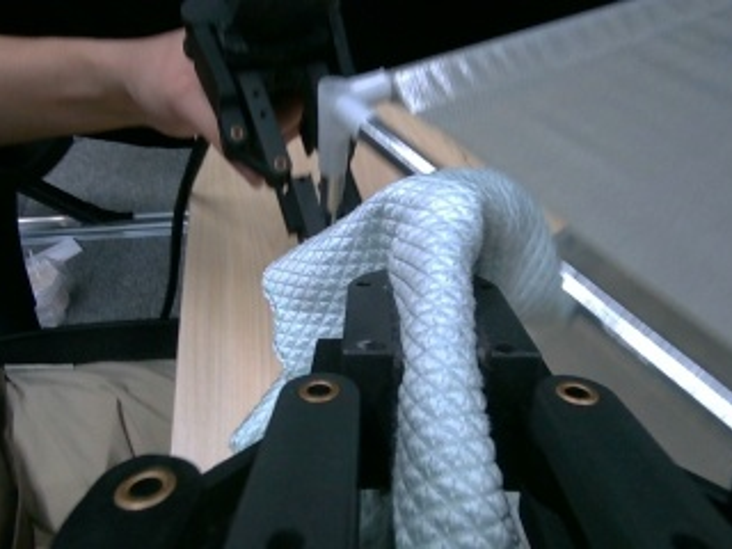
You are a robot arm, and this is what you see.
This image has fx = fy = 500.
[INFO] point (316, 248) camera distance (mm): 121
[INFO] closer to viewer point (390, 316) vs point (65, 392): point (390, 316)
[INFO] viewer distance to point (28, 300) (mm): 551
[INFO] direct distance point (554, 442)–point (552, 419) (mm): 4
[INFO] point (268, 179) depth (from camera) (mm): 222
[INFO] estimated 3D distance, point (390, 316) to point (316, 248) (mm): 41
